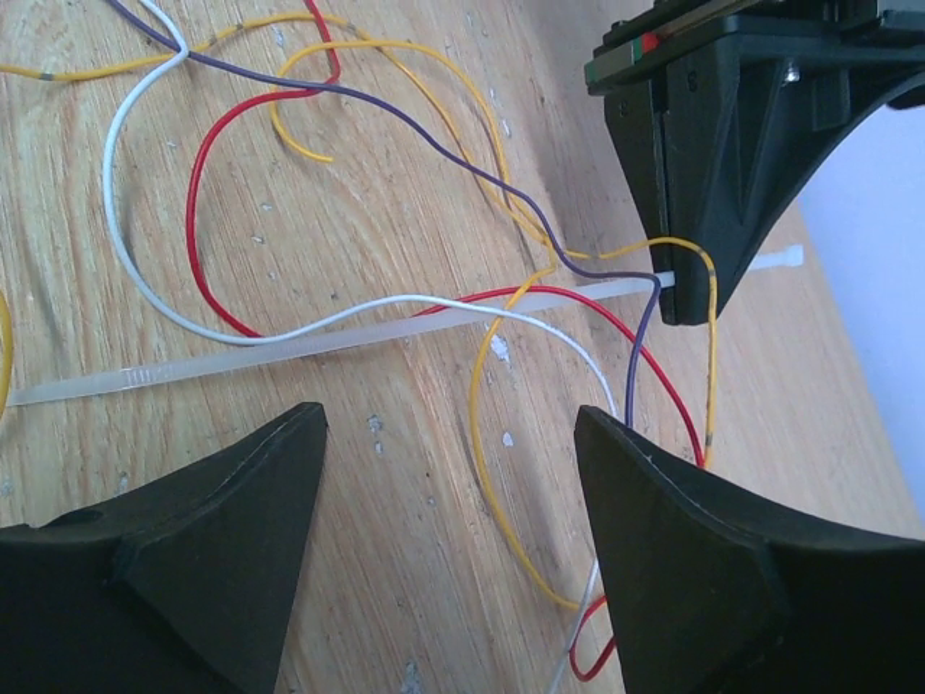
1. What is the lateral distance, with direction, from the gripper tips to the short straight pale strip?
7.1 centimetres to the left.
